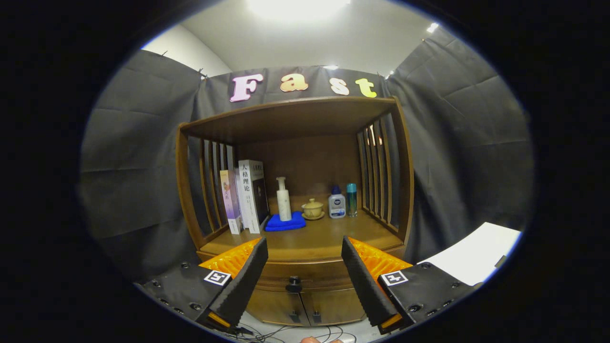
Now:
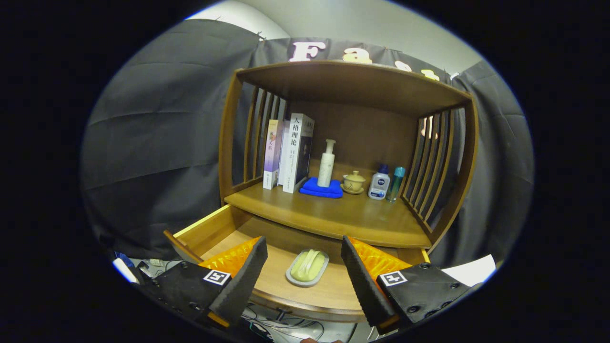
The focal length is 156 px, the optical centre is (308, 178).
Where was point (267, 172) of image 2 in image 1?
[230, 220]
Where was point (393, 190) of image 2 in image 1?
[351, 205]
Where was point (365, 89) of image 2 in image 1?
[297, 122]
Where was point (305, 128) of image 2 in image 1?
[254, 172]
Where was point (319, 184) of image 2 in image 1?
[282, 219]
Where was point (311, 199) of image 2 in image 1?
[278, 234]
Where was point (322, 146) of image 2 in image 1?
[274, 184]
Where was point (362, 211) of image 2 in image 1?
[330, 232]
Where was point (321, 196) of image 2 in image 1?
[286, 230]
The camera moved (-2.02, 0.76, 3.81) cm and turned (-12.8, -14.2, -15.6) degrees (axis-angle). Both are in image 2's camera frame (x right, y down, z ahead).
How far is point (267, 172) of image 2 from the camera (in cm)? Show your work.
Match in image 1: (230, 220)
Lens distortion: too large to triangulate
Depth ~ 45.0 cm
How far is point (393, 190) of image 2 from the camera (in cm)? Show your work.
Match in image 1: (351, 205)
Lens distortion: too large to triangulate
Depth ~ 48.0 cm
